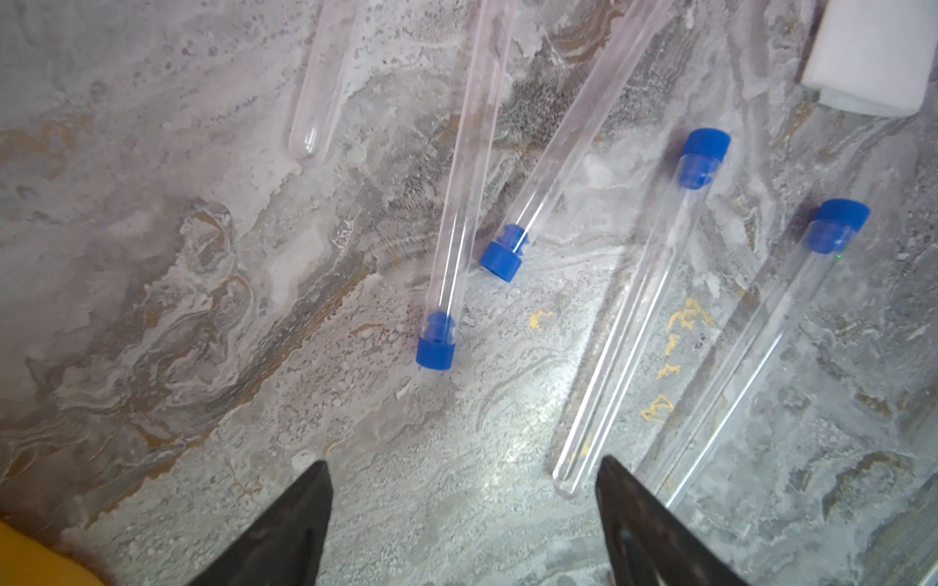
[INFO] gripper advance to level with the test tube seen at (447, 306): 0.064 m.
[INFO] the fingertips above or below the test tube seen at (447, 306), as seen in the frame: Below.
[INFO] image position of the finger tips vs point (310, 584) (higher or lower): Higher.
